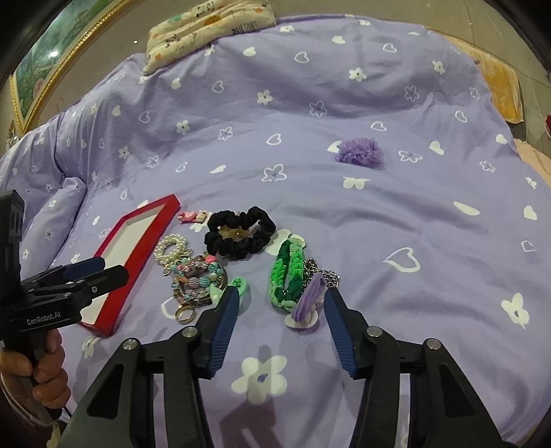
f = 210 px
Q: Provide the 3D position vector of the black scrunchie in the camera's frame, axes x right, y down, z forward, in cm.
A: -7.2, 1.0, 23.5
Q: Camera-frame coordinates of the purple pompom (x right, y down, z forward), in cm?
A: 12.2, -13.4, 30.3
